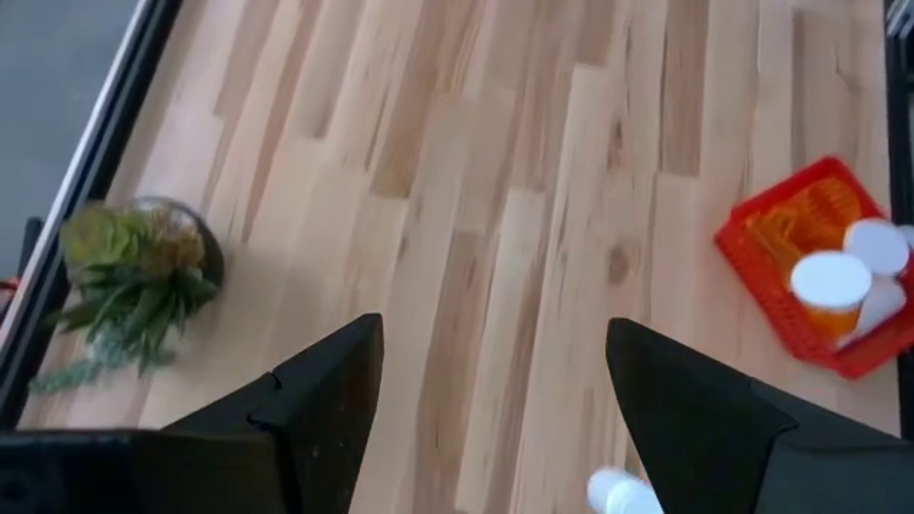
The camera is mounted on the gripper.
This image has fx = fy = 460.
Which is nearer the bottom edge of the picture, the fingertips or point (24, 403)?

point (24, 403)

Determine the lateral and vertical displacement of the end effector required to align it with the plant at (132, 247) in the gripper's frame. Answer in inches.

left: 9.7 inches / down: 1.9 inches

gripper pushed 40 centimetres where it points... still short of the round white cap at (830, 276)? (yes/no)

no

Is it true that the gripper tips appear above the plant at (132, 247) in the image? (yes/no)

no

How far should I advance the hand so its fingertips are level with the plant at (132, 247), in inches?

8.5 inches

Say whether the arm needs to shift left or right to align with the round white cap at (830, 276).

right

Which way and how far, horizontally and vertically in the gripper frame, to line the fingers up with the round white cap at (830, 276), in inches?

right: 10.0 inches / down: 2.6 inches

